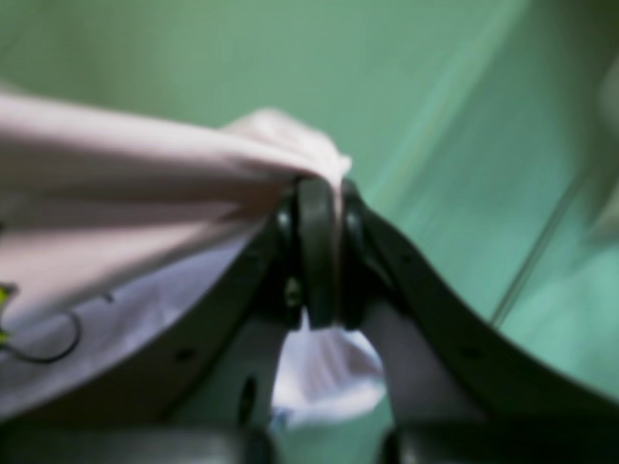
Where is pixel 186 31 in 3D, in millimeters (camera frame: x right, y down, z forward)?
(-86, -141, 253)

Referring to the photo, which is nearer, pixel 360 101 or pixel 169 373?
pixel 169 373

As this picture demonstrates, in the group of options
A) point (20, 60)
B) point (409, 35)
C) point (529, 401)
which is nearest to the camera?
point (529, 401)

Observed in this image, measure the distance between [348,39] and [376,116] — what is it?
6.3 centimetres

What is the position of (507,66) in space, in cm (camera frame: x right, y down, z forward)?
(17.6, -14.7, 30.1)

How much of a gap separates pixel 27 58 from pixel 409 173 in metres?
0.27

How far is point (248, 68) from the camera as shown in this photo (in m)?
0.26

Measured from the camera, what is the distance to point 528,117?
0.30 meters

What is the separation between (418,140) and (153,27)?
20.9 cm

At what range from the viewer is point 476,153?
0.954 ft

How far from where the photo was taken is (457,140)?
28.8 centimetres

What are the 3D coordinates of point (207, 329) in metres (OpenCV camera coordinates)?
(-0.018, 0.018, 0.065)

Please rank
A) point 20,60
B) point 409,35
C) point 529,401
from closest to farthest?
point 529,401, point 20,60, point 409,35

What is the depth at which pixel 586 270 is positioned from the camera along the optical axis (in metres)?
0.30

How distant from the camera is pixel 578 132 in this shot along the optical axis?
0.31 meters

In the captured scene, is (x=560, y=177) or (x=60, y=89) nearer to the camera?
(x=60, y=89)

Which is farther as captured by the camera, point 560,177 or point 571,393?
point 560,177

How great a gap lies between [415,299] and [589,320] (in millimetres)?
334

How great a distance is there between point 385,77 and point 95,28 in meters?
0.21

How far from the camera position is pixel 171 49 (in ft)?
0.82

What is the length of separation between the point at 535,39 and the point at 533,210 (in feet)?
0.52

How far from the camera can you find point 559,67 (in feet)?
1.02

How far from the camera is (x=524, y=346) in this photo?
0.29m
